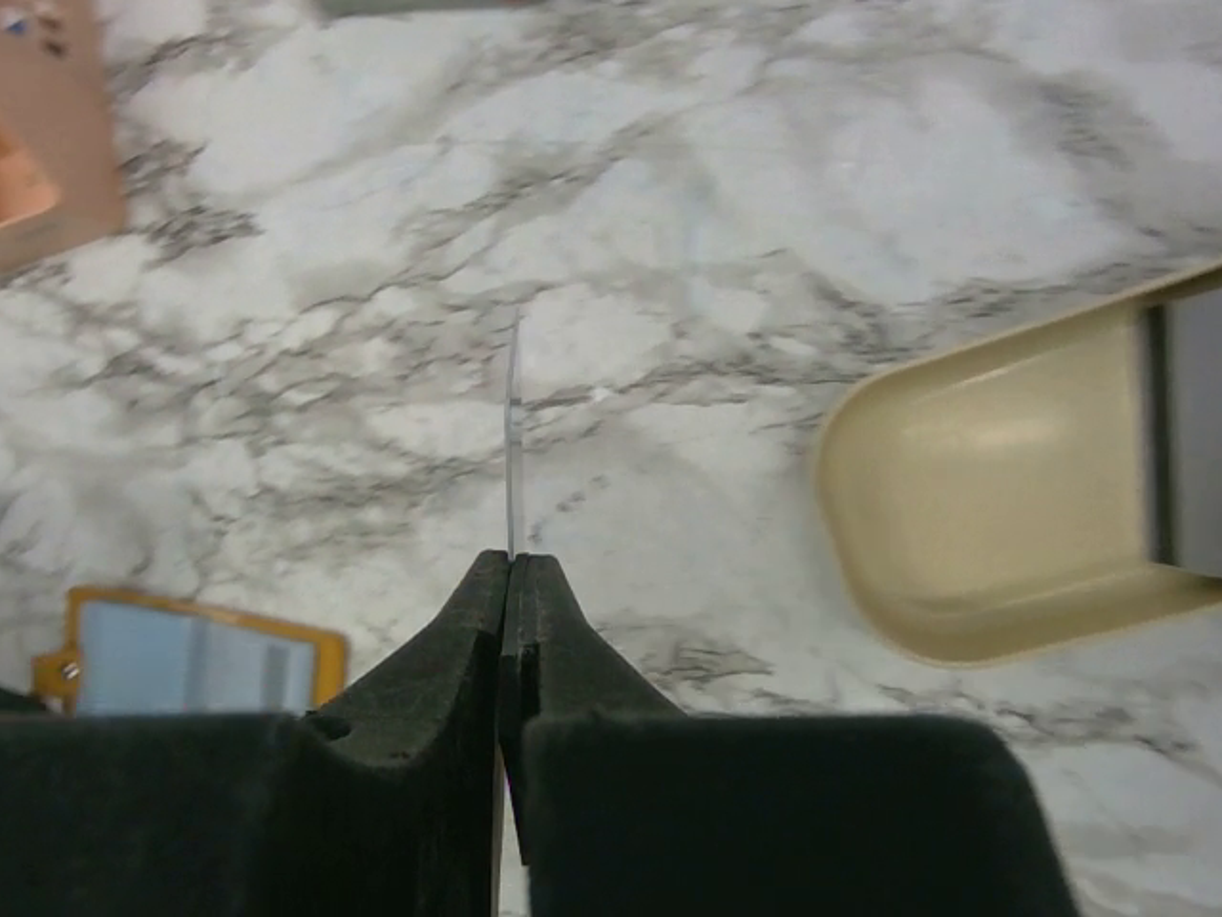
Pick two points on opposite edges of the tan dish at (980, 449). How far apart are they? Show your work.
Physical size ~ 10.6 cm
Edges: (1070, 313), (1172, 614)
Size in pixels = sqrt((1172 - 1070)**2 + (614 - 313)**2) = 318 px
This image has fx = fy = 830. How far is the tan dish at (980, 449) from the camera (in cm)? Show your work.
Distance = focal length * physical size / size in pixels = 830 * 10.6 / 318 = 27.7 cm
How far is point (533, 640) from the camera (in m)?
0.098
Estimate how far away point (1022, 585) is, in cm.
29.6
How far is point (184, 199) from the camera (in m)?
0.412
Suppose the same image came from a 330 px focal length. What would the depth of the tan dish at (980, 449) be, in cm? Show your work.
Distance = focal length * physical size / size in pixels = 330 * 10.6 / 318 = 11.0 cm
